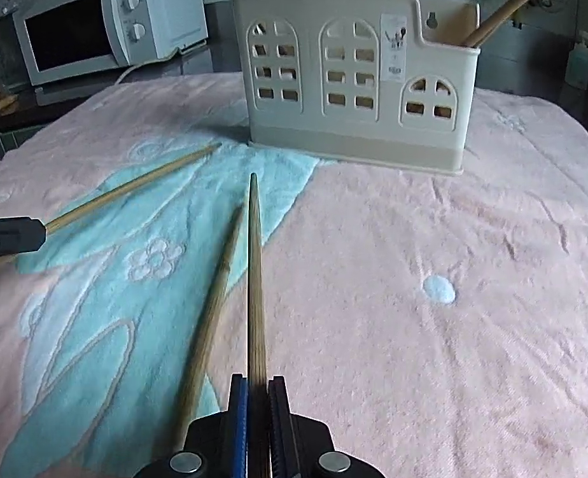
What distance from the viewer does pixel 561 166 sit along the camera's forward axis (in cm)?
33.3

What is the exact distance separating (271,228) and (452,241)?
118 mm

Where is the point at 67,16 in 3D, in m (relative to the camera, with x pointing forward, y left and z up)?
(0.729, 0.525, 0.571)

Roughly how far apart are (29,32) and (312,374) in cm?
110.5

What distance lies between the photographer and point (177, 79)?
0.605 meters

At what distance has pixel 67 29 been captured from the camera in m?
0.755

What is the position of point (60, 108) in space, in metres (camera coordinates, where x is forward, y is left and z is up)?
(0.711, 0.492, 0.302)

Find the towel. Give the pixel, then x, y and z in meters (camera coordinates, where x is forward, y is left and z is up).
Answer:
(508, 302), at (0.198, -0.123, -0.032)

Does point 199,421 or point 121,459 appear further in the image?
point 121,459

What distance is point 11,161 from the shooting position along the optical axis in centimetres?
40.1

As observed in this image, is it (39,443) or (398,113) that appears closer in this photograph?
(39,443)

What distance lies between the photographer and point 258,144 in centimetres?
35.2

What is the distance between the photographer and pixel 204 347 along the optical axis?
7.09 inches

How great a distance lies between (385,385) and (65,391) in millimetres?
154

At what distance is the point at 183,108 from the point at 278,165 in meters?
0.218

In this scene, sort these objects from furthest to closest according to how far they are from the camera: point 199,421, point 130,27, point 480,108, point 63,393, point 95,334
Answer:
point 130,27, point 480,108, point 95,334, point 63,393, point 199,421

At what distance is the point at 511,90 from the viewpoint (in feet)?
3.196

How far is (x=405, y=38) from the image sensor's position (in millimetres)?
250
